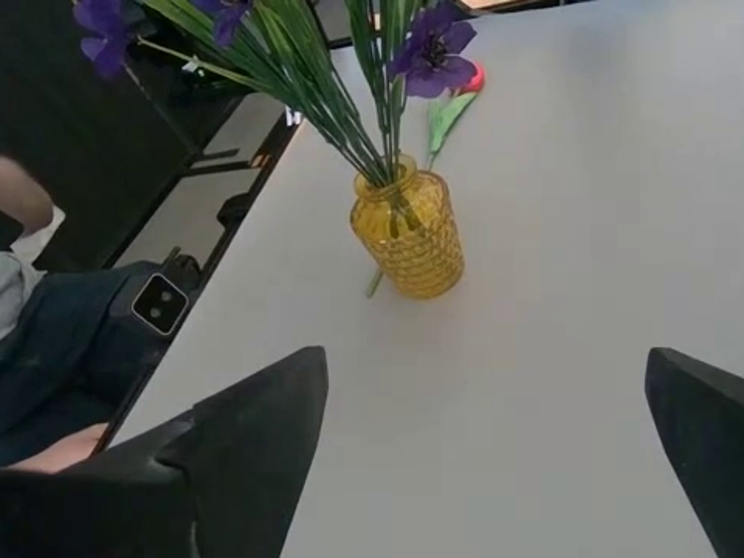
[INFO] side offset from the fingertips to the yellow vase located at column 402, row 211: 3.9 cm to the left
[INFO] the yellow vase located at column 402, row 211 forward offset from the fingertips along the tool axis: 23.5 cm
